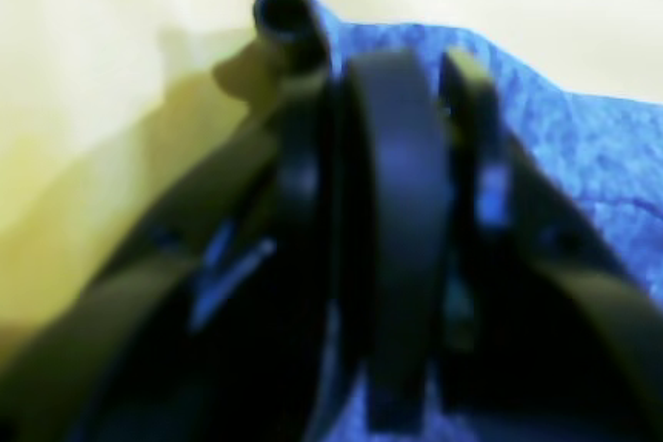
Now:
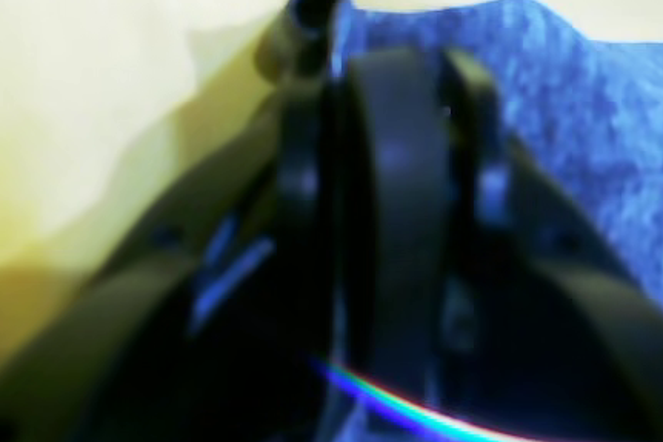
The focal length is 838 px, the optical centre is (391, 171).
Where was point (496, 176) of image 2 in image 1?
on the gripper
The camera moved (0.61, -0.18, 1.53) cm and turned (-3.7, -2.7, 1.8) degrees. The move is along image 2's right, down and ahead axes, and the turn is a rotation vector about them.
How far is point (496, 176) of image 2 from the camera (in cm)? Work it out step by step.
Same point in image 1: it moves with the camera, so can't triangulate
Estimated depth ≈ 9.5 cm
